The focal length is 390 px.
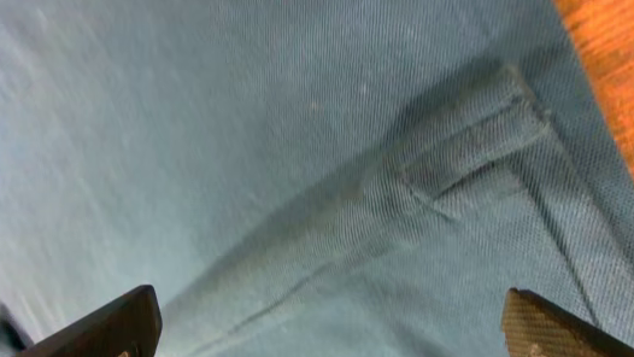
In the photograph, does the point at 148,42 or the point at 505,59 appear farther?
the point at 148,42

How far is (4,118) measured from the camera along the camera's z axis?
0.266 m

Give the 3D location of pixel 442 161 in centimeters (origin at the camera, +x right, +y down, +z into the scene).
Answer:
(4.2, -0.6, 12.8)

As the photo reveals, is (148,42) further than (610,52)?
Yes

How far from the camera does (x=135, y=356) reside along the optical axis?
0.087 m

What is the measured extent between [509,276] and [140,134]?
17.9cm

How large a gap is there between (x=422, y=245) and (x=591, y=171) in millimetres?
60

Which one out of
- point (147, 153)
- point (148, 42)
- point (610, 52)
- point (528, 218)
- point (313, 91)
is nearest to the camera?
point (610, 52)

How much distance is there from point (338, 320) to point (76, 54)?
0.186 metres

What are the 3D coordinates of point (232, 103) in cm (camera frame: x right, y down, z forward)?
(-3.5, -3.1, 16.4)

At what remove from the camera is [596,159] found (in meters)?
0.105

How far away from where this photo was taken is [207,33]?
0.157 metres

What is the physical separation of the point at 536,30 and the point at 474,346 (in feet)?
0.373

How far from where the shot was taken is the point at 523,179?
11.7 centimetres

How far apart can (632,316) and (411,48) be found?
107 millimetres

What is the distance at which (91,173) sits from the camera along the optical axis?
0.237 m

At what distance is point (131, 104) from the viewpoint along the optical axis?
0.643ft

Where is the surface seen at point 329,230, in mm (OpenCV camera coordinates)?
(5, 21, 162)

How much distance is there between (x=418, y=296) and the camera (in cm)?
15.2

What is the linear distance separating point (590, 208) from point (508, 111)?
3.7 centimetres

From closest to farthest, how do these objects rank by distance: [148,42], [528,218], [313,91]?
[528,218], [313,91], [148,42]

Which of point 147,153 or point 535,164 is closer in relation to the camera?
point 535,164

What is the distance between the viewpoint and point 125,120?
7.98 inches
